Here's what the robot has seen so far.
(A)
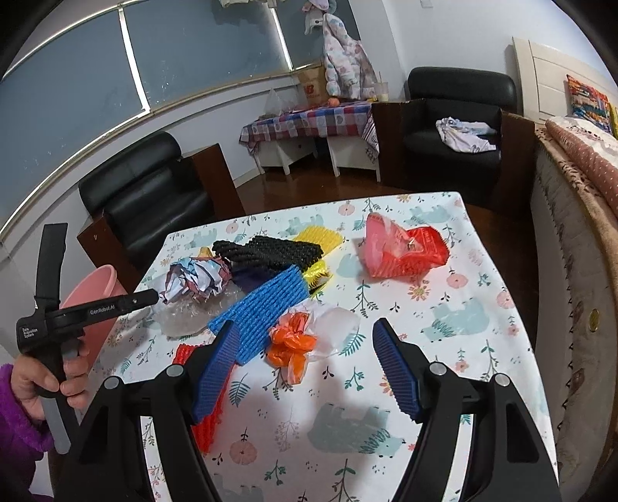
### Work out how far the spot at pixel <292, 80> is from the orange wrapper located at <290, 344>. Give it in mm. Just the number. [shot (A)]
2749

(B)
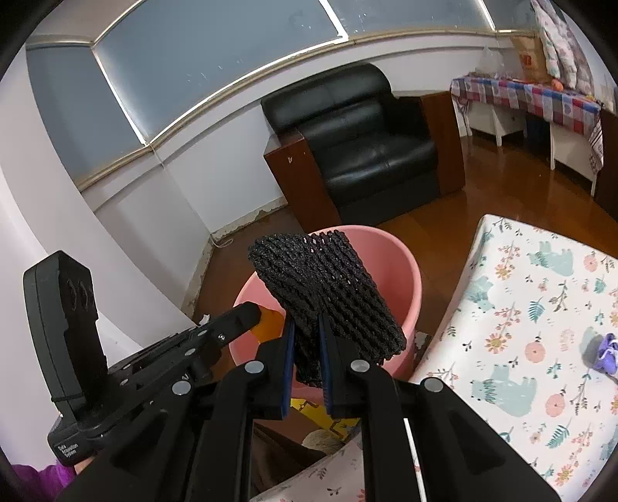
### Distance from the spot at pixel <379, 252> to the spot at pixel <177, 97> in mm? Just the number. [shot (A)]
2023

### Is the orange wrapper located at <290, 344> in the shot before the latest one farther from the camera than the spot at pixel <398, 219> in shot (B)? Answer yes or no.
No.

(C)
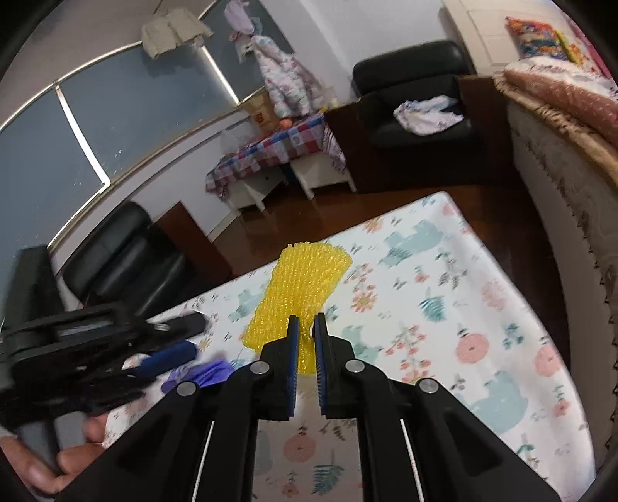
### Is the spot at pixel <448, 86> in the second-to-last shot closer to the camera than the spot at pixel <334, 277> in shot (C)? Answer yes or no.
No.

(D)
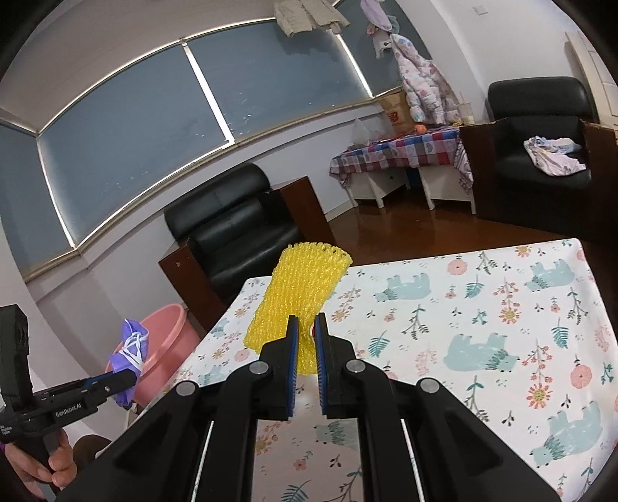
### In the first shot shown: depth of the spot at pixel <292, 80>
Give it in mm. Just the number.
2020

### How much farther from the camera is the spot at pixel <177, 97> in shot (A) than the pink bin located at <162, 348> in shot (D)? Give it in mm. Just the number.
1040

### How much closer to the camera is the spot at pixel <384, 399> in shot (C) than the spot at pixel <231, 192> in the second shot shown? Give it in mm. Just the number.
1603

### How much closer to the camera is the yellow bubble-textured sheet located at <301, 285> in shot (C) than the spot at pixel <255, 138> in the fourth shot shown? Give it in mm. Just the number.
1532

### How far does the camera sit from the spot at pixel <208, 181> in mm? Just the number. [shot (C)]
1917

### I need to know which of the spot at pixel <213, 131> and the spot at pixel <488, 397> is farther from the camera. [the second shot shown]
spot at pixel <213, 131>

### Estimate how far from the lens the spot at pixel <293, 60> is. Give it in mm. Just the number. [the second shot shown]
1089

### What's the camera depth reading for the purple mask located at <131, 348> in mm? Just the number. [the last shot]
184

